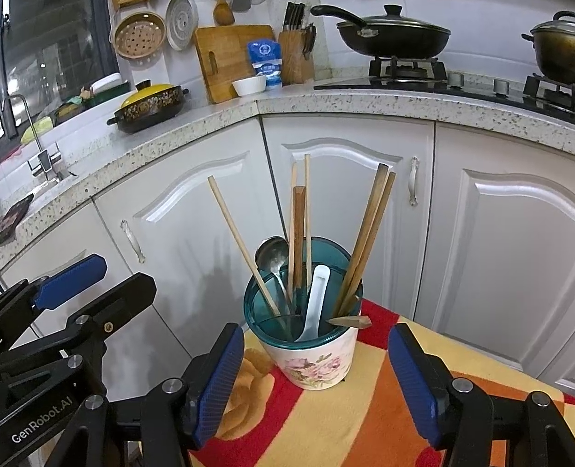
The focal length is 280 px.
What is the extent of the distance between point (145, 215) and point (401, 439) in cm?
59.2

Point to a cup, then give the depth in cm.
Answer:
[316,356], 23.8 cm

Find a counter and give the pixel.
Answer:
(217,123)

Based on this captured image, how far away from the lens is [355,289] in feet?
0.850

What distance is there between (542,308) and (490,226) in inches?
9.58

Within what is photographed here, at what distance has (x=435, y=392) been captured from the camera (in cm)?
6.7

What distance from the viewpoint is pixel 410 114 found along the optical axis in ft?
1.442

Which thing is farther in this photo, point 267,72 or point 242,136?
point 267,72

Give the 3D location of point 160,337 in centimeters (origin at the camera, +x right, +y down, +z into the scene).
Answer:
(-32.9, 25.6, 63.8)

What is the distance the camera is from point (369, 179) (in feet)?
1.976

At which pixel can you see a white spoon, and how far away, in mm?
(316,302), 258 mm

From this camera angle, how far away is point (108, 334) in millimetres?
103

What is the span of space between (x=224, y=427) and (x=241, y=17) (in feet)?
3.969

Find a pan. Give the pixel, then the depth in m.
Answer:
(392, 38), 0.538 m

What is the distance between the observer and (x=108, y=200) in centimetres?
47.7

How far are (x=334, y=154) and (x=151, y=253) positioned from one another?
1.535ft

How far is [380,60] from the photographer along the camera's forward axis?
68.8 cm

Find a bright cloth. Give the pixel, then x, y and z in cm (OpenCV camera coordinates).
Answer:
(355, 450), at (6.7, 22.4, 22.7)

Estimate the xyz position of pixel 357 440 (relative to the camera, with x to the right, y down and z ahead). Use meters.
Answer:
(0.070, 0.218, 0.236)

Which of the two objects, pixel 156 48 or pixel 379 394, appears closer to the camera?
pixel 379 394

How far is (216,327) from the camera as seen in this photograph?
0.787 meters

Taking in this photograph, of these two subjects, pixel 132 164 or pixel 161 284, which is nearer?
pixel 132 164

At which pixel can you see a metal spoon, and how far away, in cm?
(272, 254), 30.6 cm
